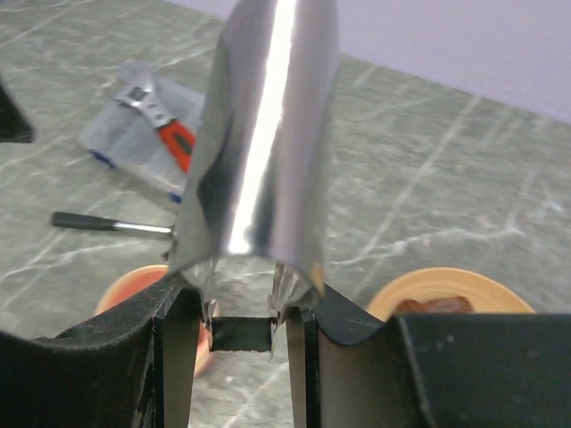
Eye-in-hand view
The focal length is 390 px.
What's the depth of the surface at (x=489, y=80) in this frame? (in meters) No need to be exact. 0.55 m, roughly.
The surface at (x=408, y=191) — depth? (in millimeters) I'd say 490 mm.
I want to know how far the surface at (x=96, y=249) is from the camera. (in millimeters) That's 435 mm.
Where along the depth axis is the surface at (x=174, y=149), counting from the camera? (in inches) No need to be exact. The surface at (x=174, y=149) sits about 17 in away.
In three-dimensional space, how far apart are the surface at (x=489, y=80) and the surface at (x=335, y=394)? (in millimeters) About 603 mm, straight-line.
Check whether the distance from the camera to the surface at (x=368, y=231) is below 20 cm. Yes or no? no
